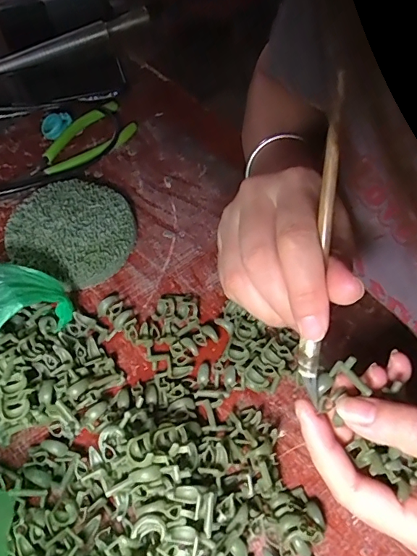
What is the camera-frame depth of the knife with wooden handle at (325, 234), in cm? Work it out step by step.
Edge pixels: (340, 72), (312, 403)
Physical span across the line of sight ≈ 15.6 cm
Span in pixels = √((340 - 312)² + (403 - 72)²) = 332 px
Focal length ≈ 450 px
Depth = focal length × physical span / span in pixels = 450 × 15.6 / 332 = 21.1 cm
